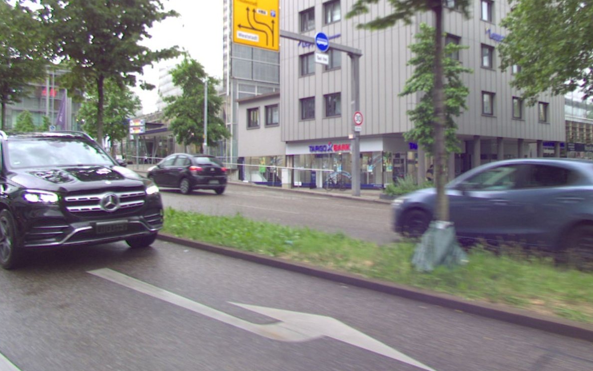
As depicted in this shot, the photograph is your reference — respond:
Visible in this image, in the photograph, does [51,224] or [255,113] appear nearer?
[51,224]

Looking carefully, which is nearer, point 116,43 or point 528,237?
point 528,237

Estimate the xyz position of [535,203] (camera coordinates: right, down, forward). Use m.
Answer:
(3.28, 0.24, 6.64)

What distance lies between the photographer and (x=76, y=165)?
889 centimetres

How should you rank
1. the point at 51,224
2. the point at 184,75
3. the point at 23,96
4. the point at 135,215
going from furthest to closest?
the point at 184,75 > the point at 23,96 > the point at 135,215 > the point at 51,224

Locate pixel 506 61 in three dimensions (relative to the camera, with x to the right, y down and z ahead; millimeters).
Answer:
(12665, -7235, 28848)

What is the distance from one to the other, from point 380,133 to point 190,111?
12107 millimetres

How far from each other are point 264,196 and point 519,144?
1085 inches

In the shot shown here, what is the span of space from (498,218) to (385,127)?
22.4 m

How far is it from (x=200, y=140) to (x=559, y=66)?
21.2 metres

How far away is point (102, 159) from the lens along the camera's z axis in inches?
330

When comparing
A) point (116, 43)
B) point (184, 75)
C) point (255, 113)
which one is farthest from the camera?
point (255, 113)

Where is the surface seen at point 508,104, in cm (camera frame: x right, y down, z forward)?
(1470, -541, 3325)

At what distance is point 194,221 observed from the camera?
9271mm

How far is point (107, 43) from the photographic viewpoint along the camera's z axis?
11501 millimetres

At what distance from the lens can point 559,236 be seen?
643cm

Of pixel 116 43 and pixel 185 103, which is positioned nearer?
pixel 116 43

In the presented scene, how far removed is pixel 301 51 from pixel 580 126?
2808cm

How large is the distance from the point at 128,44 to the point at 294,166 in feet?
86.3

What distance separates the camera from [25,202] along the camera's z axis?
6492 mm

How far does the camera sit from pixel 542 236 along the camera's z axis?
656cm

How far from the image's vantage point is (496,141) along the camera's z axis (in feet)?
120

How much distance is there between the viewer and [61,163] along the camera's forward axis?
8724 mm
